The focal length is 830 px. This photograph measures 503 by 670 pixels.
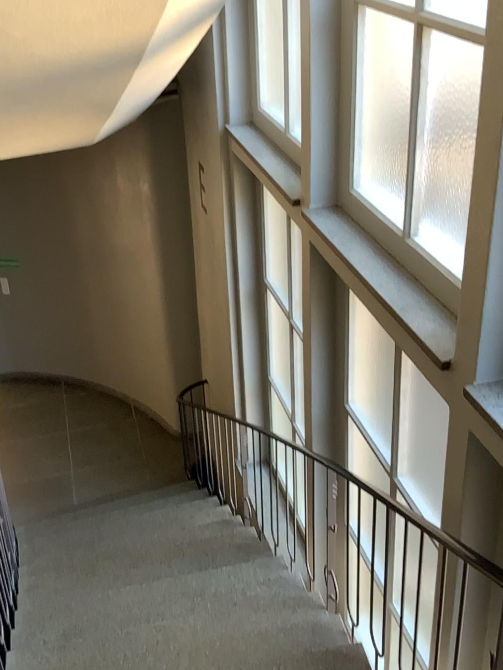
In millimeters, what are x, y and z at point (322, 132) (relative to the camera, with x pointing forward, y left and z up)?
(3997, -342, 982)

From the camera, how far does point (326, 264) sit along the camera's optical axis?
428 cm

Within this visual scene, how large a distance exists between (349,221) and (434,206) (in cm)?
81

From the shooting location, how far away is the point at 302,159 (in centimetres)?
444

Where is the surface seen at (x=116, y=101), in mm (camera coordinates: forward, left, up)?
(4703, 778, 1350)

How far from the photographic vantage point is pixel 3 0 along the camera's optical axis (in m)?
2.98

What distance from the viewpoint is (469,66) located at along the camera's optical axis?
273cm

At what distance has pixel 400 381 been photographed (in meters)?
3.76

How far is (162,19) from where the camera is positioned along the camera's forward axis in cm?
350

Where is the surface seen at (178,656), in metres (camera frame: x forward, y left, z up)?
(3.81, 0.33, -1.46)

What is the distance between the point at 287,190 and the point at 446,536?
2418 mm

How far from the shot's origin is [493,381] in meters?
2.72

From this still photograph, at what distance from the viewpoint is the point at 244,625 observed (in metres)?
4.16

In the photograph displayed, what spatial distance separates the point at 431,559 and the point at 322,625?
109cm

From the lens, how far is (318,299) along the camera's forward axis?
15.3ft
